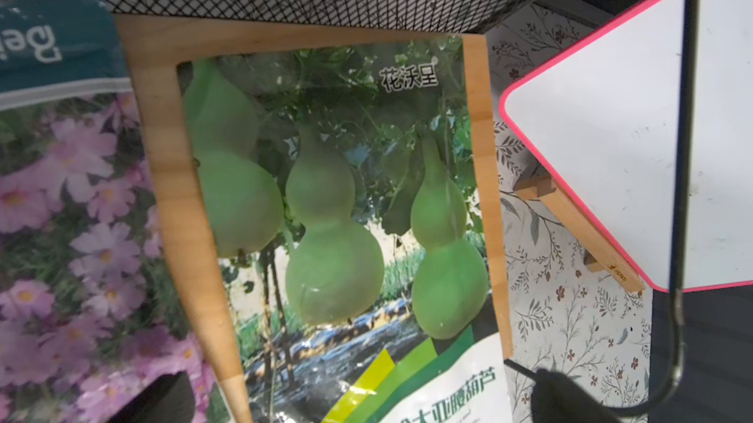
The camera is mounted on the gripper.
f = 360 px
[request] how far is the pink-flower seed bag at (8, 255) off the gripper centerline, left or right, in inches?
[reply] left: 3.5
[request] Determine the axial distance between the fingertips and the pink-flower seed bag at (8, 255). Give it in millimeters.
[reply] 12
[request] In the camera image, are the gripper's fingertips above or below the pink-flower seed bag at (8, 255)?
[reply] below
